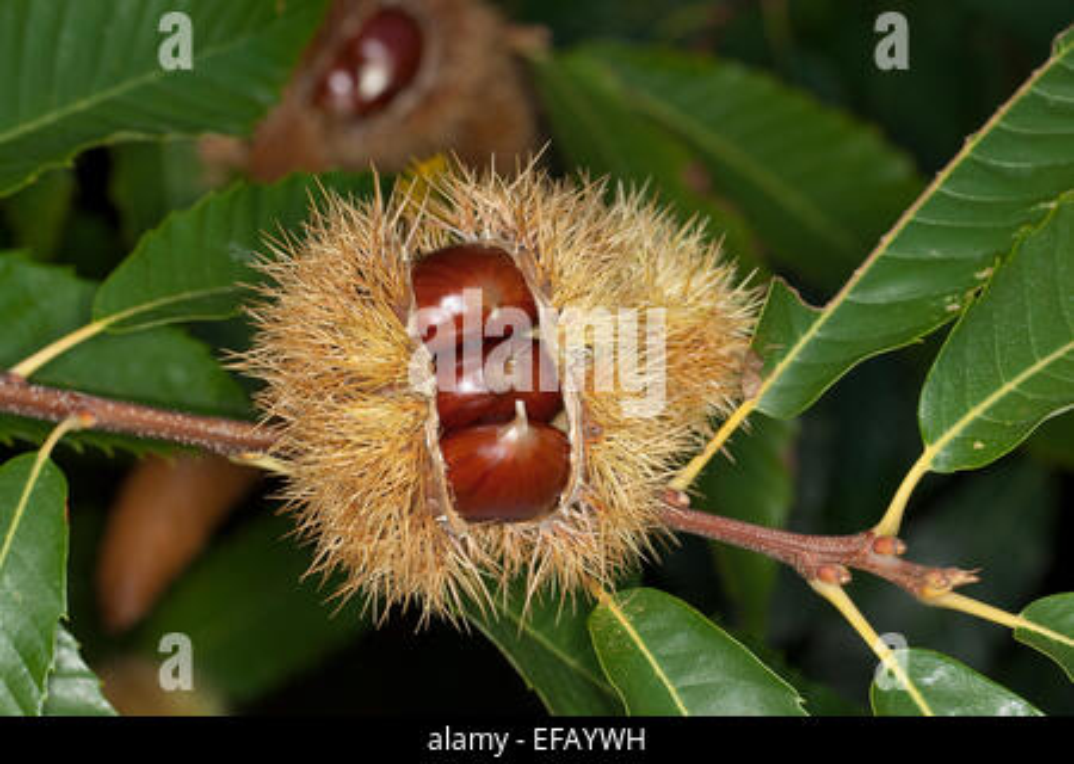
narrower than 200 millimeters, the spiny chestnut husk at column 495, row 466? -> yes
I'd like to know the width of the glossy chestnut nut at column 507, row 469. Measure in millimeters. No need to be exact. -> around 21 millimeters
Depth of the glossy chestnut nut at column 507, row 469 from the viewer? Measure in millimeters. No need to be exact. -> around 332 millimeters
Please give distance of the spiny chestnut husk at column 495, row 466 from the glossy chestnut nut at column 507, row 469. Measure in millimeters. No need to be exact. -> around 2 millimeters
